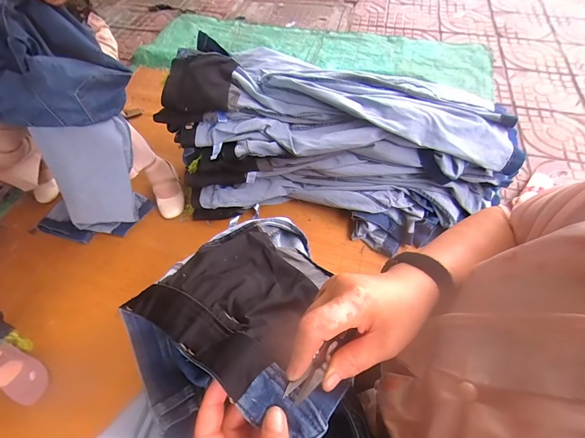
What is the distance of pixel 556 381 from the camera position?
17.3cm

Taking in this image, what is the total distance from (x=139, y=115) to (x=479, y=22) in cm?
170.5

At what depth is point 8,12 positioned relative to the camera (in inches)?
25.23

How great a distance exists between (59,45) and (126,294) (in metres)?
0.680

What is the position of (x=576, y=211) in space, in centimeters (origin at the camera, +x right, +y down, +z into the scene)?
(25.0, -0.7, 26.4)

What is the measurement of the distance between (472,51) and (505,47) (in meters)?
0.173

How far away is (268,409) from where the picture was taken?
0.729ft

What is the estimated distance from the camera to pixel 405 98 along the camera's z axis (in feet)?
2.742

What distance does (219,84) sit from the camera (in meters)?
0.789

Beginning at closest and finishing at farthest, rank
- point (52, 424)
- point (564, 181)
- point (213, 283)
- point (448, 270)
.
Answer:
point (448, 270) < point (213, 283) < point (52, 424) < point (564, 181)

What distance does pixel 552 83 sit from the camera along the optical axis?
1.336m

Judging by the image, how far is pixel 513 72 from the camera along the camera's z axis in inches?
53.67

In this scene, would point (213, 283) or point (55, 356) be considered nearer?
point (213, 283)

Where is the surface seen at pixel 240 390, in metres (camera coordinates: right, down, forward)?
(-0.039, 0.130, 0.227)

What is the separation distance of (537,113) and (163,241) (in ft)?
5.146

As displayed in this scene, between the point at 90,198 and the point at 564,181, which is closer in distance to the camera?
the point at 90,198

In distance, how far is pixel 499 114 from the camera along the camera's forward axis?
0.820 meters

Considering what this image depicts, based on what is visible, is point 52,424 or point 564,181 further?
point 564,181

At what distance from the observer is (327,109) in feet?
2.680

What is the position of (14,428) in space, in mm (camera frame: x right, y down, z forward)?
(-694, 525, 748)

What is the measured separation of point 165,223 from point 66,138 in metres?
0.384

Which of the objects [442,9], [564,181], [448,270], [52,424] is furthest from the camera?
[442,9]

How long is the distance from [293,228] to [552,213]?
30.8 centimetres
